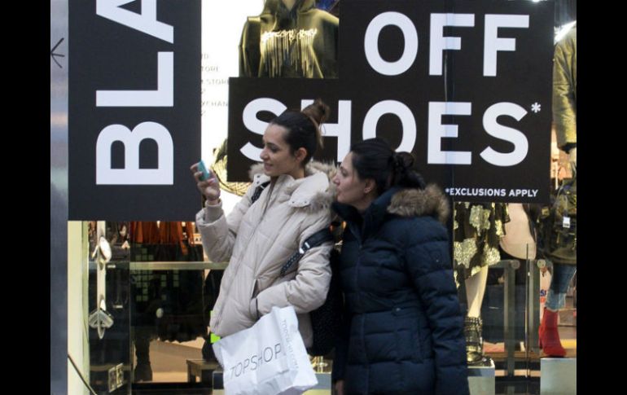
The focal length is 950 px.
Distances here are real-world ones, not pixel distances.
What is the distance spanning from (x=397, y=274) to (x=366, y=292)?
0.15 meters

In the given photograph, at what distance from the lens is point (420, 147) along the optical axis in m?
4.91

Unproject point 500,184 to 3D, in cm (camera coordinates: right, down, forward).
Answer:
(98, -7, 494)

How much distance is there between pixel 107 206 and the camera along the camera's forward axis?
4863 millimetres

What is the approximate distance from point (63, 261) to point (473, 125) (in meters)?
2.26

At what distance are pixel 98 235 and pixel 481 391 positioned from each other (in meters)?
2.30

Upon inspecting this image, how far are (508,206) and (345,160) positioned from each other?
5.56ft

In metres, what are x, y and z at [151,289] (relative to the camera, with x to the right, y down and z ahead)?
(-0.90, 0.51, 5.26)

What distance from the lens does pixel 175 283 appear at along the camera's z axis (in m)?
5.25

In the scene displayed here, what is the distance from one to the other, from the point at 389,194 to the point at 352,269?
33cm

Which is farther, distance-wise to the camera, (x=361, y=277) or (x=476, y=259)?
(x=476, y=259)

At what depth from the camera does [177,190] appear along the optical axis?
484 centimetres

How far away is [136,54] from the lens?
15.9ft

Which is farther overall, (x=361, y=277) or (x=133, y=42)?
(x=133, y=42)

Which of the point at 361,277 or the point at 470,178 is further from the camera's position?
the point at 470,178

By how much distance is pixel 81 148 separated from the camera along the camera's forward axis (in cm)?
486

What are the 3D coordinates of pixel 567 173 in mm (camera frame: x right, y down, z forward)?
(1381, -128, 5133)

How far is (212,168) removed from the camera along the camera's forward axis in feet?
16.5

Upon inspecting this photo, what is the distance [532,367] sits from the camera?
5355 millimetres

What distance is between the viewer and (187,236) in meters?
5.20

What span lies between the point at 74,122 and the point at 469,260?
225cm
